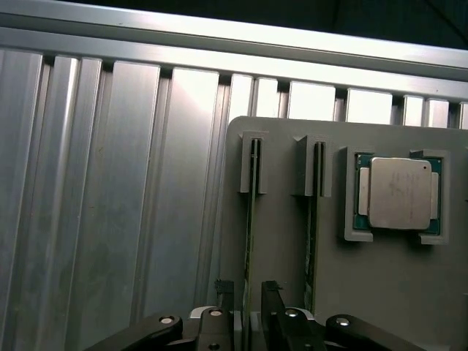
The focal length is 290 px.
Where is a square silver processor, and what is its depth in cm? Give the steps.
Pixel: (400, 180)
Opposite edges: (399, 229), (401, 158)
Apparent size = sqrt((401 - 399)^2 + (229 - 158)^2) = 71 px
Real size ≈ 4.3 cm
Depth = focal length * real size / apparent size = 290 * 4.3 / 71 = 17.6 cm
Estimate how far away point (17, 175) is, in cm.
18.6
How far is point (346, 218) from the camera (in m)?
0.174
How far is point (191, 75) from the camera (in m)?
0.193
